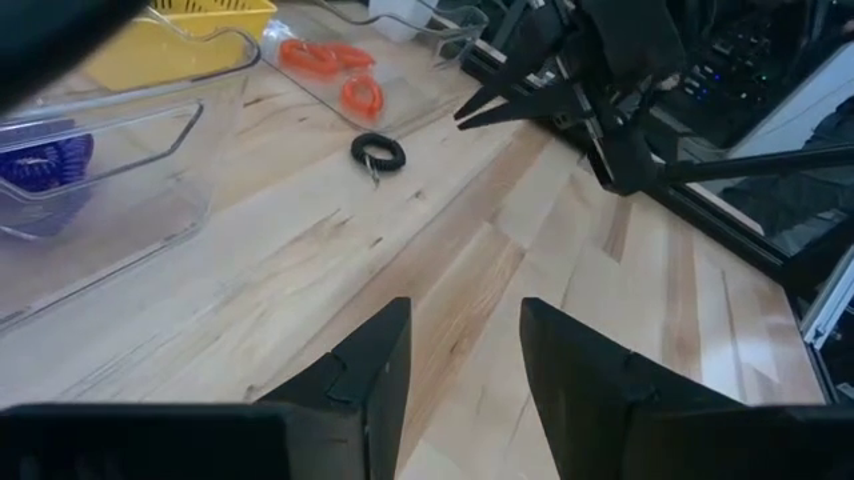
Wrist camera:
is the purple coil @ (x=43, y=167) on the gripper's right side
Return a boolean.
False
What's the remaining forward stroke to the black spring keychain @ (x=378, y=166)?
27.4 cm.
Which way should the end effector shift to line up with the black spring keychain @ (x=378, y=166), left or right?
Left.
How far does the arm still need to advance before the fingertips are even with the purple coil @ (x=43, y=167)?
12.1 cm.
